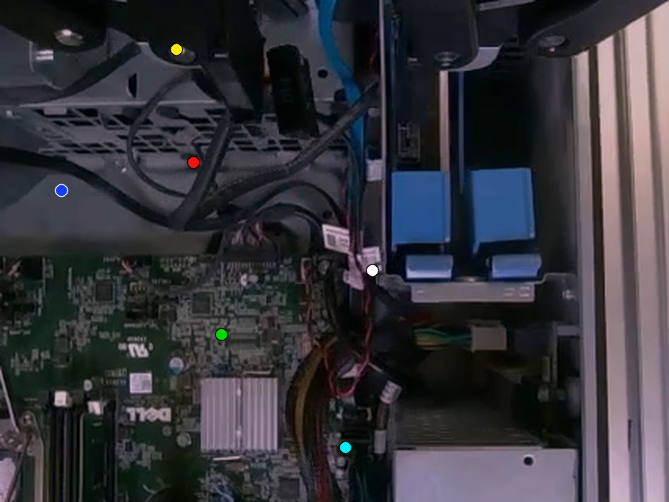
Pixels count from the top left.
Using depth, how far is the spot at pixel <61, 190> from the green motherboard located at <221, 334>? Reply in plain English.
Approximately 13.8 centimetres.
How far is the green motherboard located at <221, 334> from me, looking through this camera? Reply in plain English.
Close to 36.6 centimetres.
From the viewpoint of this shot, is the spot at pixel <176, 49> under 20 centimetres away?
yes
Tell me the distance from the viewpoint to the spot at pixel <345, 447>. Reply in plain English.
That's 35.0 centimetres.
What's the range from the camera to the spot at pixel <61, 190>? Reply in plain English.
About 39.9 centimetres from the camera.
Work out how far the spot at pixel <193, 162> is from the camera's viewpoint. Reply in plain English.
Maybe 39.2 centimetres.
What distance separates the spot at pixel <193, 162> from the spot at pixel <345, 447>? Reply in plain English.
About 19.5 centimetres apart.
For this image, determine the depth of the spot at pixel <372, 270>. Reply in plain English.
The depth is 31.1 centimetres.
